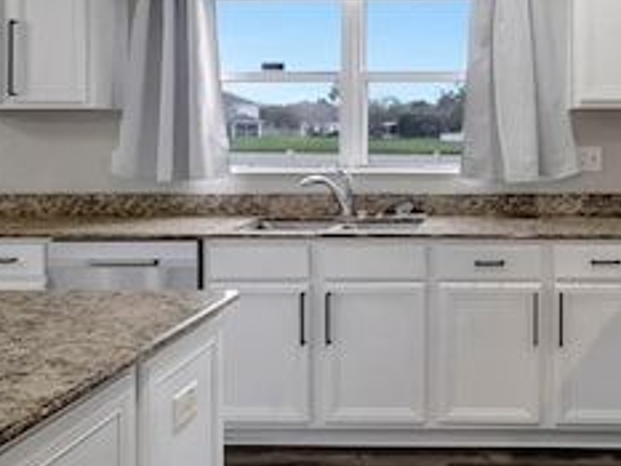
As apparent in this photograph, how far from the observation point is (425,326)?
3.18 metres

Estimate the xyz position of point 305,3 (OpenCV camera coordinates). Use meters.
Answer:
(-0.02, -1.08, 3.76)

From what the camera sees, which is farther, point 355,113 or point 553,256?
point 355,113

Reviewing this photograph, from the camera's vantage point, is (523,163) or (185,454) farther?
(523,163)

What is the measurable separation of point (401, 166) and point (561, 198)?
762 mm

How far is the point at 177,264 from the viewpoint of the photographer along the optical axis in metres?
3.36

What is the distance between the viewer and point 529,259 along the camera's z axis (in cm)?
304

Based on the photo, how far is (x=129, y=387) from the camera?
5.62 ft

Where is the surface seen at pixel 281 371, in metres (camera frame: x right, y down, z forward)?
(-0.08, 0.52, 3.33)

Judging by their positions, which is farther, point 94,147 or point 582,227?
point 94,147

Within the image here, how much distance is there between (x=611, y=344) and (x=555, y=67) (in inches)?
47.2

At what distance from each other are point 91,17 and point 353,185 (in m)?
1.32

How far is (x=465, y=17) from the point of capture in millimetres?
3582

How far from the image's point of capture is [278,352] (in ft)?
10.9

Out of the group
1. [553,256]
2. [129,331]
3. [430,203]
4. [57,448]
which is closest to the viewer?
[57,448]

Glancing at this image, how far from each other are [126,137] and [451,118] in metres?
1.44

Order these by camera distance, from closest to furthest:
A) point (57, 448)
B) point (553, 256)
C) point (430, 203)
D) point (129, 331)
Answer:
point (57, 448)
point (129, 331)
point (553, 256)
point (430, 203)

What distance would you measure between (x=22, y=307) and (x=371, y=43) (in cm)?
216

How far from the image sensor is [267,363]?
3.34 metres

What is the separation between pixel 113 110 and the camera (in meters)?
3.90

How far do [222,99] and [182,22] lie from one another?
40cm

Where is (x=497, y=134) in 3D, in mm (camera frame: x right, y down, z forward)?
(811, -424, 3390)

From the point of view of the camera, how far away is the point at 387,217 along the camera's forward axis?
3.57 meters
